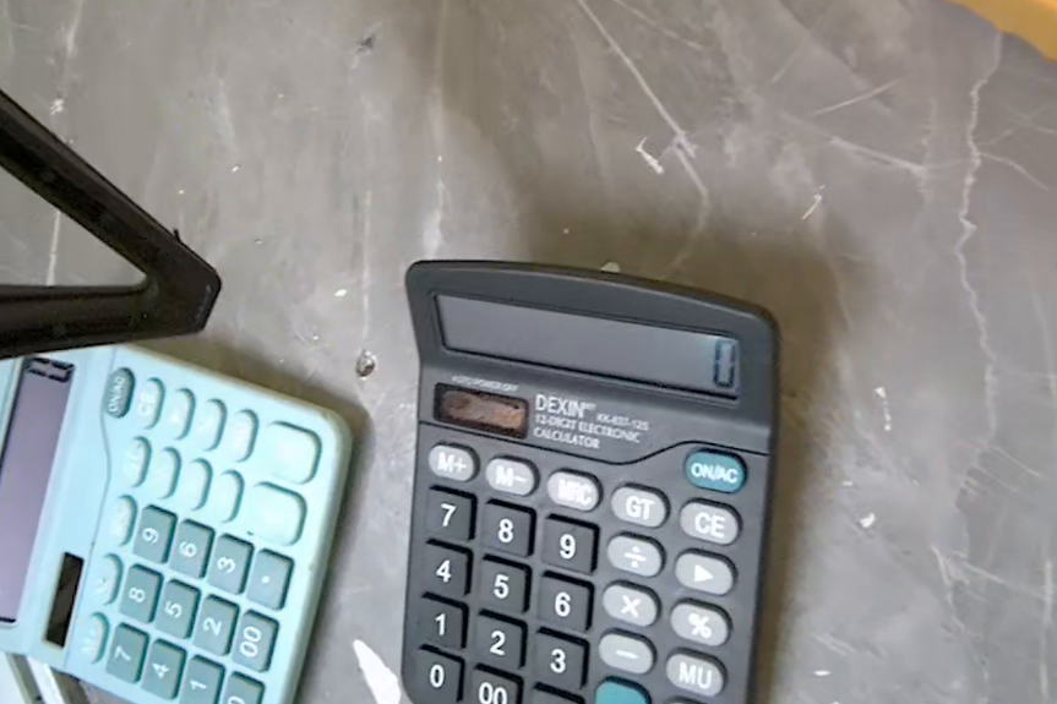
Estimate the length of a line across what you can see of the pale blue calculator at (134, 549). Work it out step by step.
Real size ≈ 12.1 cm
Endpoints: (92, 684), (192, 366)
Apparent size = √((192 − 92)² + (684 − 366)²) = 333 px
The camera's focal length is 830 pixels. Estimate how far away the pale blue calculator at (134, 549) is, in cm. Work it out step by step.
Depth = focal length × real size ÷ apparent size = 830 × 12.1 ÷ 333 = 30.2 cm
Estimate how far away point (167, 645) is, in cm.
31.1
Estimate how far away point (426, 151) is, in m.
0.32
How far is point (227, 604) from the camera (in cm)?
30.6
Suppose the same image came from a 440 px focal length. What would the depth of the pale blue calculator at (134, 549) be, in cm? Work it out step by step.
Depth = focal length × real size ÷ apparent size = 440 × 12.1 ÷ 333 = 16.0 cm
